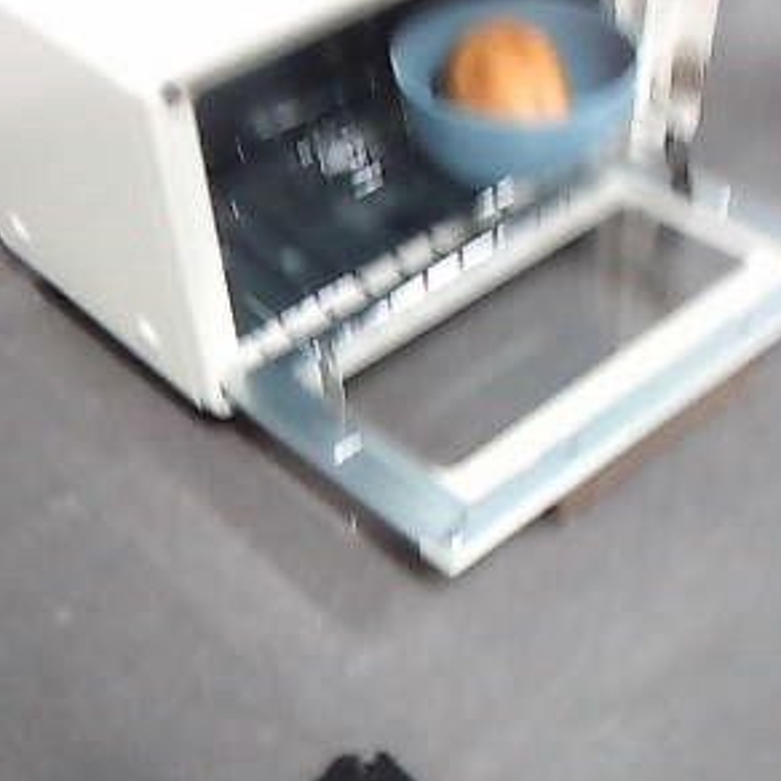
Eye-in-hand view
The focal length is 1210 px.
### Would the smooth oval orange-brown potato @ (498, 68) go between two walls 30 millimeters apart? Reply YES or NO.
NO

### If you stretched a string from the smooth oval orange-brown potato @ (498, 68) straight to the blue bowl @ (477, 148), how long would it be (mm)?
From the smooth oval orange-brown potato @ (498, 68) to the blue bowl @ (477, 148) it is 41 millimeters.

